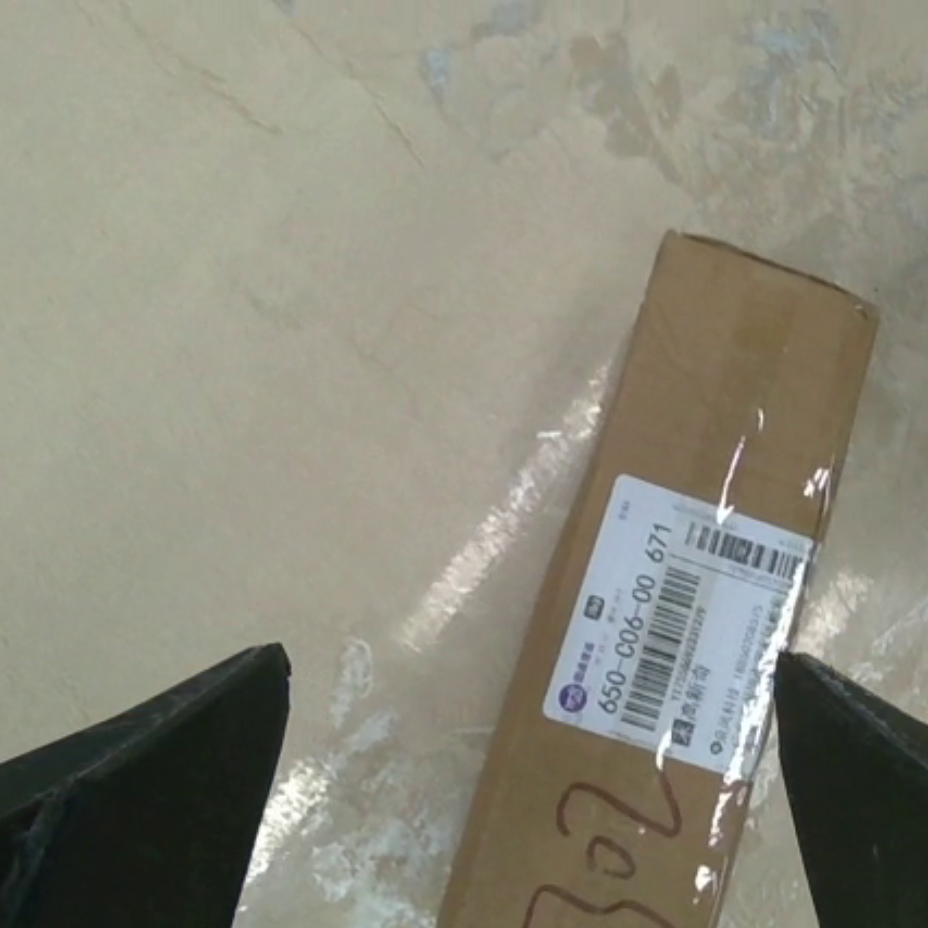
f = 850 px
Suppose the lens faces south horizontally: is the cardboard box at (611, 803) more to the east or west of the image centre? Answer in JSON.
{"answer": "west"}

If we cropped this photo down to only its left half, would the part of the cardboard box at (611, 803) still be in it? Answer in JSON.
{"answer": "no"}

